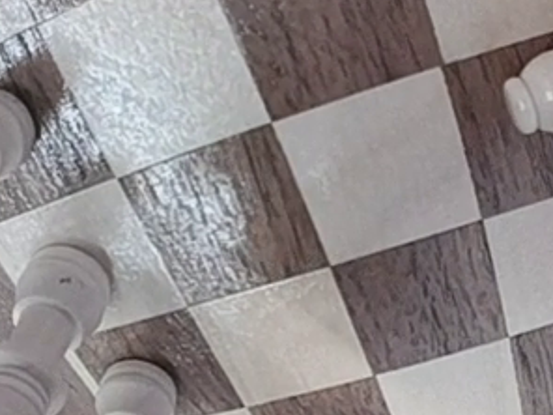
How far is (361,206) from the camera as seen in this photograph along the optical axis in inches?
4.45

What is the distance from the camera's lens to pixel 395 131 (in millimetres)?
106

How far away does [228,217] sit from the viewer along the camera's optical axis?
0.115 metres

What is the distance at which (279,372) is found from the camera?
13.4 cm

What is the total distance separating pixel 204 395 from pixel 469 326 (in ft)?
0.196

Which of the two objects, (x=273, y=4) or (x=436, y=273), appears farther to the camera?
(x=436, y=273)

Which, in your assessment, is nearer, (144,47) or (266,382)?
(144,47)

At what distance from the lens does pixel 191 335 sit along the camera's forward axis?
129mm

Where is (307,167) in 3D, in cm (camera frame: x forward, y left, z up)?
(11.0, -0.5, 0.7)

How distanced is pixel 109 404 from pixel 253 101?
0.223ft

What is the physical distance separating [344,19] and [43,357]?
0.072 metres

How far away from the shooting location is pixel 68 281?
0.112 metres

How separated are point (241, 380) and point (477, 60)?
8.2 cm

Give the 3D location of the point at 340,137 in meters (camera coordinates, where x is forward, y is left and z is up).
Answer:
(0.107, -0.011, 0.012)

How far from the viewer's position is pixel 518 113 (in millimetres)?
93

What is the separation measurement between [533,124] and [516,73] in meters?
0.012

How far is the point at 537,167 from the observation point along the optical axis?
10.8cm

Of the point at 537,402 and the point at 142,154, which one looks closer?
the point at 142,154

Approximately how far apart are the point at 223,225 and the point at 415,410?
0.209 feet

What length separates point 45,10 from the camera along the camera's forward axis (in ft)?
0.318

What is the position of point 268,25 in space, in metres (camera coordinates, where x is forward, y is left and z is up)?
(0.098, 0.001, 0.029)
